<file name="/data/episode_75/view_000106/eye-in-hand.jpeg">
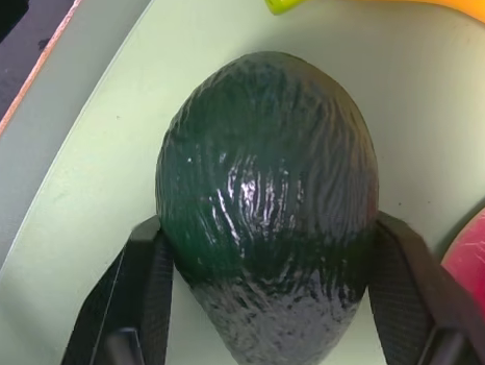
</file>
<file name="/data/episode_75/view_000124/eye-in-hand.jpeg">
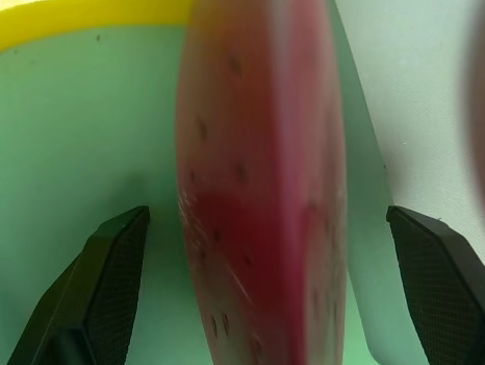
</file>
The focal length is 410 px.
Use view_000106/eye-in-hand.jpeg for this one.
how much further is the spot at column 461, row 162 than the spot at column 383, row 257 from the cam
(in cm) 3.8 centimetres
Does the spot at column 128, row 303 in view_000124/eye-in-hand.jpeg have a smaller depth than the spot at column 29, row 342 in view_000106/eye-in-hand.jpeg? yes
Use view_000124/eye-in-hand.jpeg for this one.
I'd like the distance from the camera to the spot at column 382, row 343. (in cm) 13.6 centimetres
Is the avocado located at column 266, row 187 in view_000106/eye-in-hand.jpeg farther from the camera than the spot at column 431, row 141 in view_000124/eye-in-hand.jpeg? no
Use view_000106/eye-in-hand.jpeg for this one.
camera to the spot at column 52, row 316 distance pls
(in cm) 13.0 centimetres
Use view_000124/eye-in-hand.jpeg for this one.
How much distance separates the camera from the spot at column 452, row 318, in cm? 8.9 centimetres
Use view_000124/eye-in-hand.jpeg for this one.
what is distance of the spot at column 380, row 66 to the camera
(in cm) 13.8 centimetres
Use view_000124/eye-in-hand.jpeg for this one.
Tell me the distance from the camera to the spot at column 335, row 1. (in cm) 13.7 centimetres
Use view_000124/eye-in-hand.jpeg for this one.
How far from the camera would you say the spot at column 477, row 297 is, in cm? 8.1 centimetres
